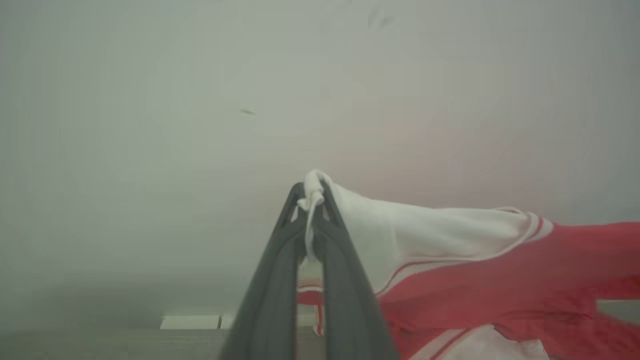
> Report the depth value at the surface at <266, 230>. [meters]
0.314 meters
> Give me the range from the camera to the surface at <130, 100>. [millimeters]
237 millimeters
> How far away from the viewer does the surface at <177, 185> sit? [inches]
11.2 inches
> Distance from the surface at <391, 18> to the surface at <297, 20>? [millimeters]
79 millimeters
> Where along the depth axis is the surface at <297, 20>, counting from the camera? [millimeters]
205 millimeters
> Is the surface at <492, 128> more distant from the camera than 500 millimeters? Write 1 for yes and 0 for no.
0
